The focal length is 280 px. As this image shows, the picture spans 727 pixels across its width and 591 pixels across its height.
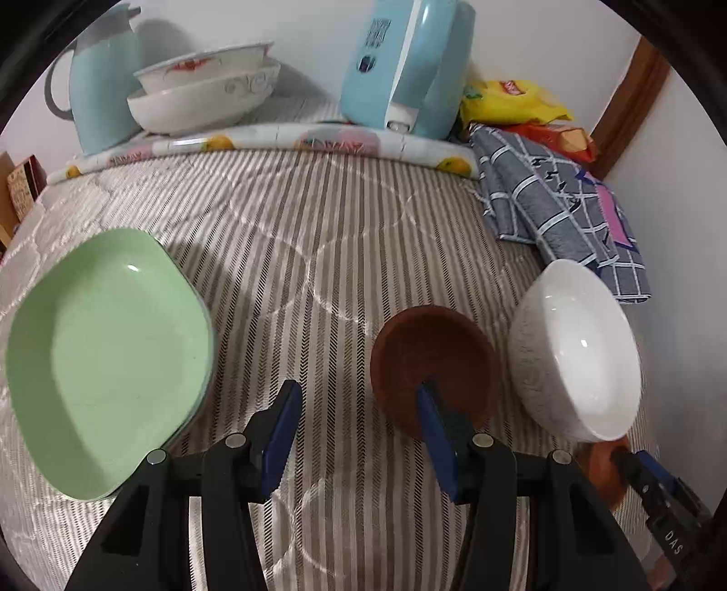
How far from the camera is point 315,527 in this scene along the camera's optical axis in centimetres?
11.1

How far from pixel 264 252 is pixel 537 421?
20.5cm

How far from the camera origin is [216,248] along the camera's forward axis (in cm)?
17.5

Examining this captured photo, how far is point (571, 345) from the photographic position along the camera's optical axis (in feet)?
0.534

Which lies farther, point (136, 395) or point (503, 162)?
point (503, 162)

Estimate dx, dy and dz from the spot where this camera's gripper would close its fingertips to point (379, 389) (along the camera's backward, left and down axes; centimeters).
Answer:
(0.7, -0.9, -0.2)

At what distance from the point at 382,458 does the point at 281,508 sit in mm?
60

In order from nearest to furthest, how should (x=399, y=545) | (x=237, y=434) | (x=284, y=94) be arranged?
1. (x=237, y=434)
2. (x=399, y=545)
3. (x=284, y=94)

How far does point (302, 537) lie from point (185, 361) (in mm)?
109

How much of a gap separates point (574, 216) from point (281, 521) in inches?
14.35

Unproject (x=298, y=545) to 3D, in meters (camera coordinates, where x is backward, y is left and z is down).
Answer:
(-0.104, 0.031, 0.116)

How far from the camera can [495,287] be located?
0.659 ft

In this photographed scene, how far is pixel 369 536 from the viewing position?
11.2 cm

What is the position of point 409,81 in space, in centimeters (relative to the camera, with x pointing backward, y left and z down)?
(-17.5, -4.3, -20.3)

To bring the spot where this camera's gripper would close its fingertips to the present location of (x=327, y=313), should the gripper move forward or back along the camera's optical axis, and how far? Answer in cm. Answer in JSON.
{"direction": "forward", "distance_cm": 3.7}

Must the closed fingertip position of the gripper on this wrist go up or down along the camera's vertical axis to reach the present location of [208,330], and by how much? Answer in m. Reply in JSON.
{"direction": "up", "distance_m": 0.028}

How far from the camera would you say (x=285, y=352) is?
0.152 meters

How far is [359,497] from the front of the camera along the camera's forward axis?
122 millimetres

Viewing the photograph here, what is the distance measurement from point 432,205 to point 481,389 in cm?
16.9

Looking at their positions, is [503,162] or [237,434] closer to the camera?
[237,434]

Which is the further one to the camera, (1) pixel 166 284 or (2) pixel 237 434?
(1) pixel 166 284

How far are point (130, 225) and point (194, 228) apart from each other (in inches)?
2.91

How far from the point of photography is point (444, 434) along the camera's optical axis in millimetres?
81

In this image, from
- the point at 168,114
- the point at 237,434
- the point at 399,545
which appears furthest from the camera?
the point at 168,114

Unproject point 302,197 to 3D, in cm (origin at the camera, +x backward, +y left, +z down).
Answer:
(-21.1, 4.6, -9.8)

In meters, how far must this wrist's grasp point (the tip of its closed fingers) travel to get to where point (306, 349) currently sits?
0.042

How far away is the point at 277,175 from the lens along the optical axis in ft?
0.717
